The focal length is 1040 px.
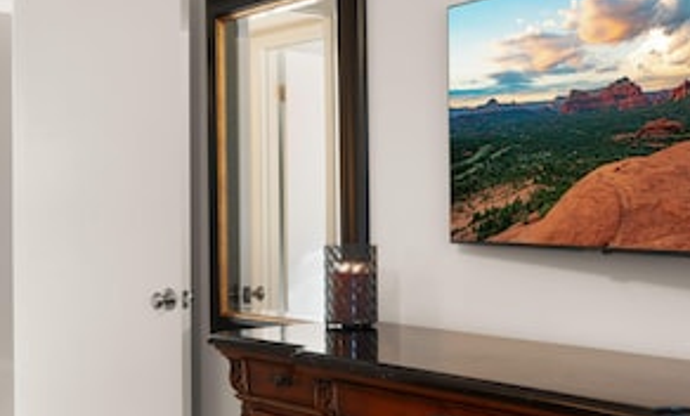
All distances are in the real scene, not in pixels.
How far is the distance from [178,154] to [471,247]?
4.23 ft

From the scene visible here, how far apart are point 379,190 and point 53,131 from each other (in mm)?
1468

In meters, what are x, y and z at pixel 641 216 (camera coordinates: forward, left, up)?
(2.08, -0.60, -0.02)

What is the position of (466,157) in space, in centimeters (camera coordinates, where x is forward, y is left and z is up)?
(252, -30, 12)

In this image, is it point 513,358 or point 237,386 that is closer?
point 513,358

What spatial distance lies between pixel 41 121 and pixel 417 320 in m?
1.78

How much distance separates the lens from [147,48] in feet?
11.7

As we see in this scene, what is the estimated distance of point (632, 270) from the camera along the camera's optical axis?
2200 mm

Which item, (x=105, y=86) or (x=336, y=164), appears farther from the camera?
(x=105, y=86)

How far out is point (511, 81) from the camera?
2.39 meters

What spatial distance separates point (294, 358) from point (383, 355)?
256 mm

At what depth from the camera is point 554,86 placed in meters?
2.28

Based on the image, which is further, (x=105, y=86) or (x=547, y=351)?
(x=105, y=86)

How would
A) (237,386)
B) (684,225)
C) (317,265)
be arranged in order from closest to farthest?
(684,225) < (237,386) < (317,265)

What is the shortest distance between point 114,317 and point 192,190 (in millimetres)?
516

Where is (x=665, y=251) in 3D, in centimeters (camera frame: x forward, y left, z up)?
(204, -63, -9)

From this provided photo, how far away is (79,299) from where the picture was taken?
3.71 m

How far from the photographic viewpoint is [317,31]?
314 cm

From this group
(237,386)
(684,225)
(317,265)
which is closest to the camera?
(684,225)

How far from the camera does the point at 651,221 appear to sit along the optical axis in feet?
6.77

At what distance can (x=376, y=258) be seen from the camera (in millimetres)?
2761

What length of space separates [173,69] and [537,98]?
1.57 meters

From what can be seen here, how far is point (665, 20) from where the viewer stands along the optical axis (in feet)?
6.64
